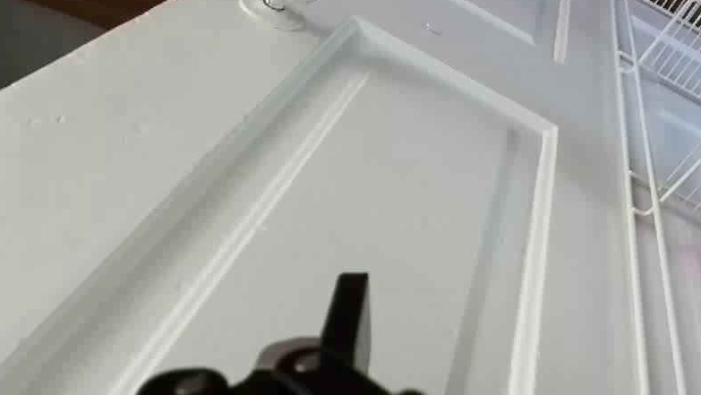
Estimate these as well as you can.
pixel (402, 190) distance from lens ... 0.462 m
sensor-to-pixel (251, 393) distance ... 0.115 m
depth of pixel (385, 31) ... 0.631 m
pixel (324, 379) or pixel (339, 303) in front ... pixel (324, 379)
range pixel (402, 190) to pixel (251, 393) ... 0.353 m
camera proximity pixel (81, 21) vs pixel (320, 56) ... pixel (320, 56)
